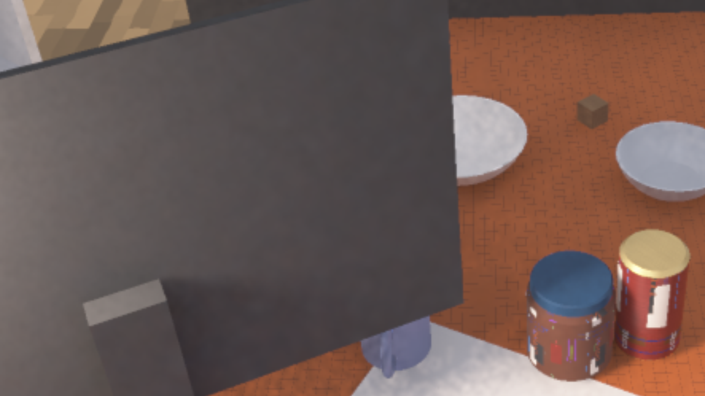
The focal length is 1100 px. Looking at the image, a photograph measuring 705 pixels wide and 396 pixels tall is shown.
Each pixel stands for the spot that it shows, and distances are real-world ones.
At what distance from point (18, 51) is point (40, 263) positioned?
3.803ft

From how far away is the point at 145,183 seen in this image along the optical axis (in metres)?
0.774

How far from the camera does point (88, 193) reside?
76.2 cm

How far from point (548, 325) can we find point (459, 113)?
1.419ft

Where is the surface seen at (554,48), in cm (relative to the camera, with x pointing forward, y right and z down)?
(152.6, 28.5, -21.1)

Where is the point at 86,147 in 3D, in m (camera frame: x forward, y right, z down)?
(0.741, -0.173, -0.034)

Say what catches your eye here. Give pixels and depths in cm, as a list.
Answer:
- monitor (102, 269): 80.4 cm
- block (592, 112): 135.5 cm
- can (650, 295): 101.2 cm

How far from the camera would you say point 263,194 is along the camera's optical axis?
2.676 feet

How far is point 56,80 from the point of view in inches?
27.75

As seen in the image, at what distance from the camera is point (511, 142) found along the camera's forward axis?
1.336 metres

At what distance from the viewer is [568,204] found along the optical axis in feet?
4.155

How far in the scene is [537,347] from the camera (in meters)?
1.053

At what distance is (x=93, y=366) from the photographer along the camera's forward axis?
0.854 metres
